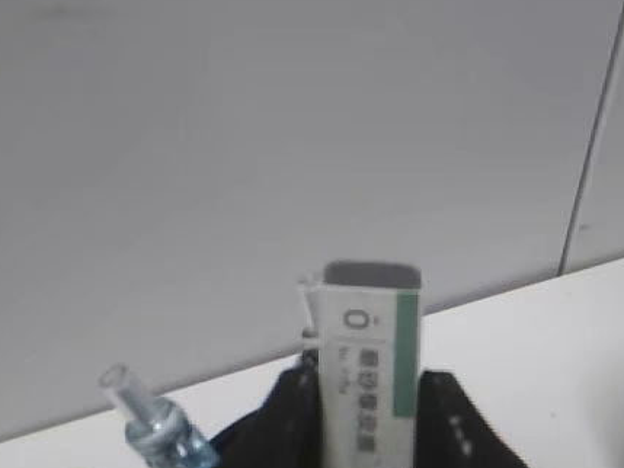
Judging by eye, the eraser at column 370, row 432 is 10 cm from the camera.
The 3D distance between the surface at column 527, row 25 and the eraser at column 370, row 432 comes to 21 cm.
The picture puts the surface at column 527, row 25 at a depth of 27 cm.
The surface at column 384, row 284 is at a depth of 10 cm.
